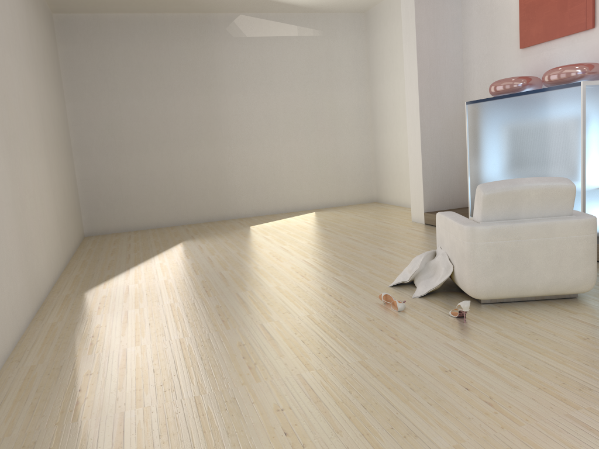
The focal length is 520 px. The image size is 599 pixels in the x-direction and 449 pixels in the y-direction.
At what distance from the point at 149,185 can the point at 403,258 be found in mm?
5270

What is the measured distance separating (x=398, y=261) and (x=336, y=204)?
16.2 ft

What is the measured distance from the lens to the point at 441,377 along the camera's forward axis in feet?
8.54

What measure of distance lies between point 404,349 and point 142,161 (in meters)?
6.95

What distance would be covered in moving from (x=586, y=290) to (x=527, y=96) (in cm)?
233

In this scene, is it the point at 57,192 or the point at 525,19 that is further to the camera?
the point at 57,192

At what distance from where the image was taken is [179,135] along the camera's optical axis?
8.97 m

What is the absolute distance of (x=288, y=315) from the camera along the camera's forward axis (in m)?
3.76

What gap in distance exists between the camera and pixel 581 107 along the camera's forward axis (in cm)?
450

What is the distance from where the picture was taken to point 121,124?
866 cm

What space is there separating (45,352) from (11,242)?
0.94 meters

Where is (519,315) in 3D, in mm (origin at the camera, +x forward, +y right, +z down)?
(3377, 1430, 592)

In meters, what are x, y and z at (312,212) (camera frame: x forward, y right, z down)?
(9.45, 0.24, -0.22)

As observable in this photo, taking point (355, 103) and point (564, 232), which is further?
point (355, 103)

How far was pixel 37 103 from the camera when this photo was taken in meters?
5.73

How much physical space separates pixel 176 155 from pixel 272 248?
3.55 m

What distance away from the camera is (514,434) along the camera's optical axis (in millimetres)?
2063

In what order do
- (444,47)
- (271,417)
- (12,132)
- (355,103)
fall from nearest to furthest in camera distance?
(271,417) → (12,132) → (444,47) → (355,103)

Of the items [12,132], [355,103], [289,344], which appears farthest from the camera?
[355,103]

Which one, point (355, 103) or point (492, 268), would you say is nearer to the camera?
point (492, 268)

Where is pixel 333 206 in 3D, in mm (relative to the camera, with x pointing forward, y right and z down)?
(9989, 648, -355)

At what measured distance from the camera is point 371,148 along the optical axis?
10086 millimetres

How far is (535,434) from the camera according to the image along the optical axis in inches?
80.8
